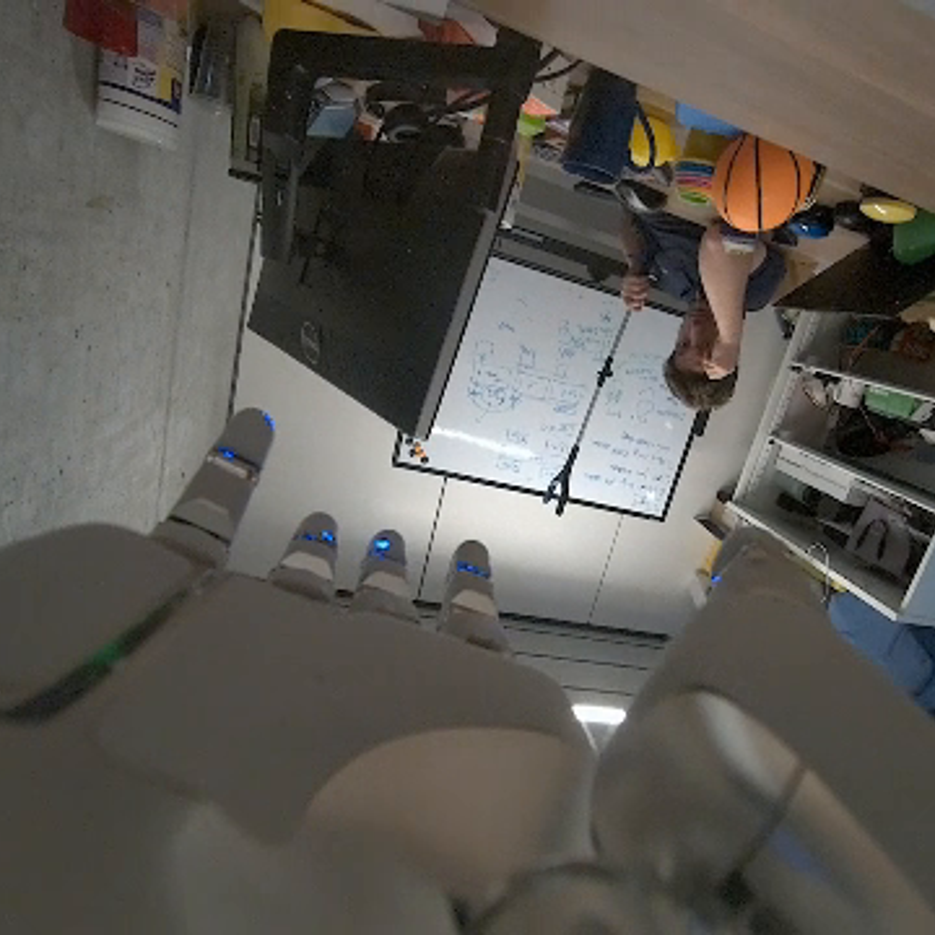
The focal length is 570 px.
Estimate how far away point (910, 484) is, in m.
2.046
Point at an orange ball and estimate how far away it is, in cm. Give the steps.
Position in the image: (762, 180)
Edge pixels: (716, 169), (801, 207)
Size in the image = √((801 - 716)² + (207 - 169)²) = 93 px
Physical size ≈ 10.9 cm
Distance from the camera = focal length × physical size / size in the image = 570 × 10.9 / 93 = 66.8 cm
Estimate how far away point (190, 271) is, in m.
1.454
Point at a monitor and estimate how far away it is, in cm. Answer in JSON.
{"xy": [370, 248], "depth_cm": 87.7}
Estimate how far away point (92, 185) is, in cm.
88.3
